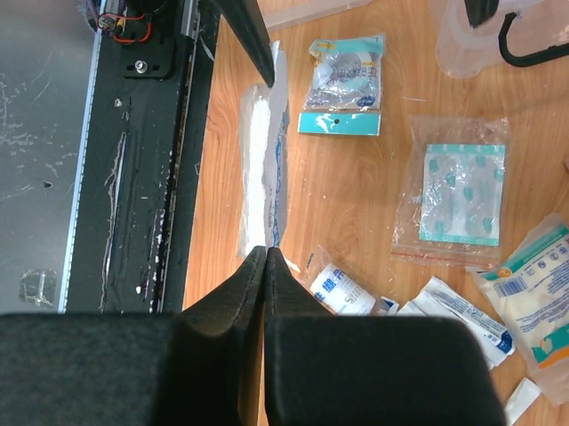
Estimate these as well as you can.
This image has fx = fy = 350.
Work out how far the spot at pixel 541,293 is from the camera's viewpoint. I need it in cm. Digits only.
26.3
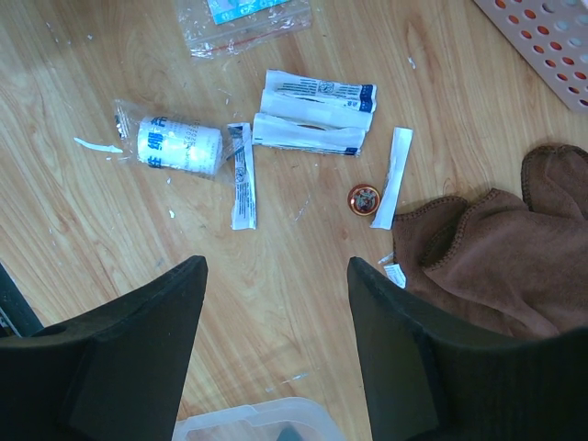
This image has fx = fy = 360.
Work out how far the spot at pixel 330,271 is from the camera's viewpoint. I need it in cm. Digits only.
31.0
